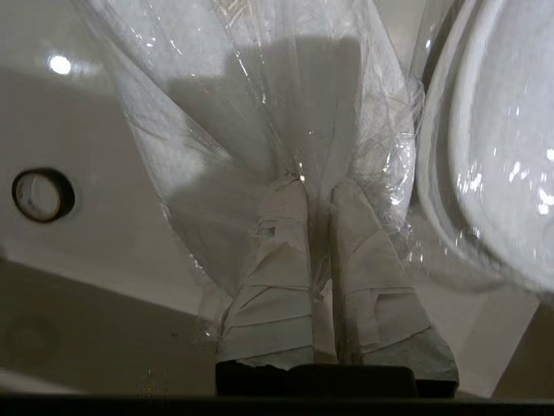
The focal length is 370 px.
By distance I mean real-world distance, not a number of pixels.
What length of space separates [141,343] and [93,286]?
0.098 m

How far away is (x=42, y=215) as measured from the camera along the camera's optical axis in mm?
400

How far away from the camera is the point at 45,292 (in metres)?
0.416

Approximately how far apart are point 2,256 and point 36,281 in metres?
0.055

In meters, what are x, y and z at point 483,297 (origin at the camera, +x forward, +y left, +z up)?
(0.375, -0.214, -0.092)

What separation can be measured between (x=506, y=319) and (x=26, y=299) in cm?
51.6

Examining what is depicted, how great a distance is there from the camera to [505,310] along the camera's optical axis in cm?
37.8

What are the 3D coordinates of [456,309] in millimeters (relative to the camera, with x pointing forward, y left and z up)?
(377, -186, -105)

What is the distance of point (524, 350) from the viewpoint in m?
0.375

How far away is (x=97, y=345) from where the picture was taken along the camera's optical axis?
14.70 inches

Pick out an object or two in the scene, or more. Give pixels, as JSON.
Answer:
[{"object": "small black ring", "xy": [44, 194]}]

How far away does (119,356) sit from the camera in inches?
14.47

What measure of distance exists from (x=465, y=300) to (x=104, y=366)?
367 mm

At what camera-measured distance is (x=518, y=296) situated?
375 mm

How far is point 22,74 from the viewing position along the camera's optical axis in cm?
36.2
